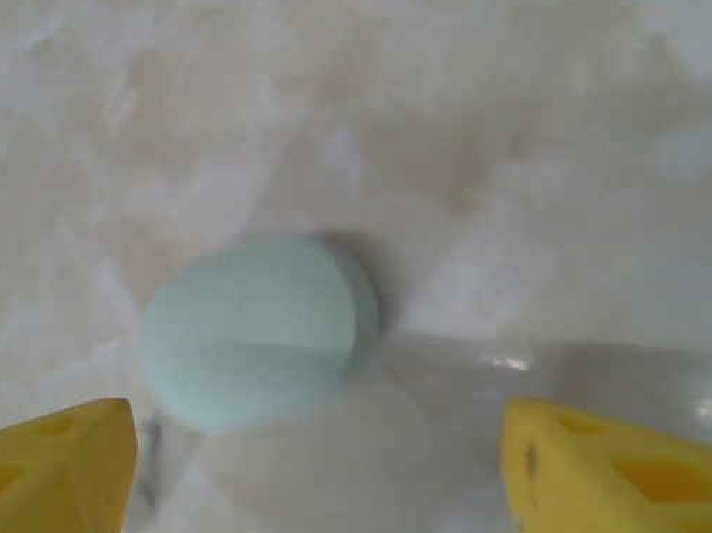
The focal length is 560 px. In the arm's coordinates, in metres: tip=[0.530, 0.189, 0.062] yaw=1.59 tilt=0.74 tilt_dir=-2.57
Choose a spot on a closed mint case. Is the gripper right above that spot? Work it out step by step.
Closed mint case: pixel (257, 331)
Spot straight below the gripper: (402, 389)
Offset right in the image: about -0.025 m
Offset up in the image: about 0.014 m
Image right, in the arm's axes = (cos(yaw), sin(yaw)) = (cos(1.59), sin(1.59)) = (-0.019, 1.000)
Image up, in the arm's axes = (-sin(yaw), cos(yaw)) = (-1.000, -0.019)
Move = offset right * image right + offset up * image up = -0.025 * (-0.019, 1.000) + 0.014 * (-1.000, -0.019) = (-0.014, -0.025) m
Target = tip + move = (0.530, 0.189) + (-0.014, -0.025) = (0.516, 0.164) m
Length of the move = sqrt((-0.014)^2 + (-0.025)^2) = 0.029 m
Lined up (within 0.02 m)? 0.029 >= 0.02, so no
